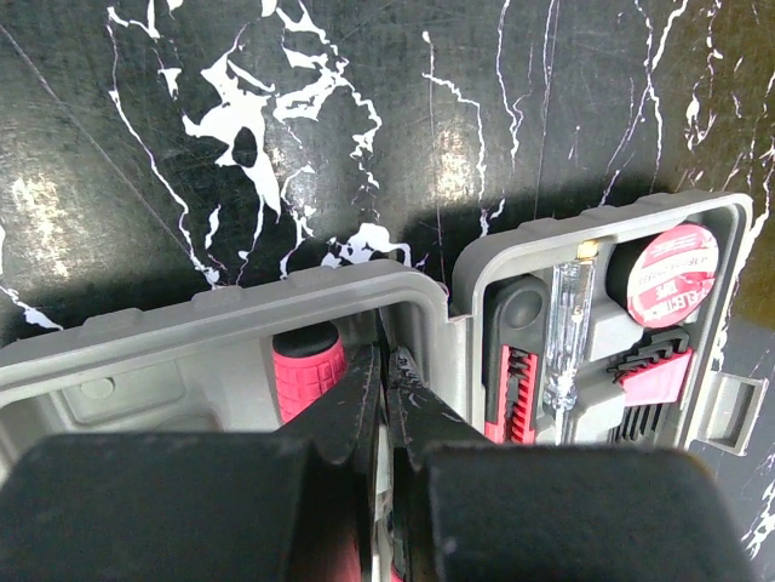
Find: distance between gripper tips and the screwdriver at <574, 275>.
6.9 cm
